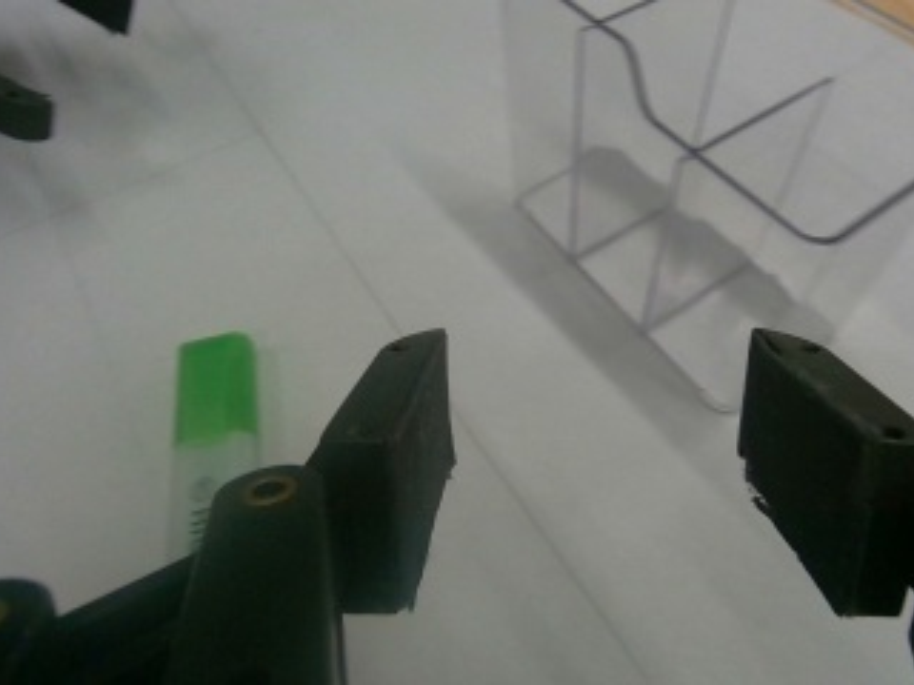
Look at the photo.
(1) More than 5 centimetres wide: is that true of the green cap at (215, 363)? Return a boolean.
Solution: false
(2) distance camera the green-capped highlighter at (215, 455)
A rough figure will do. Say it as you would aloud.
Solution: nineteen centimetres
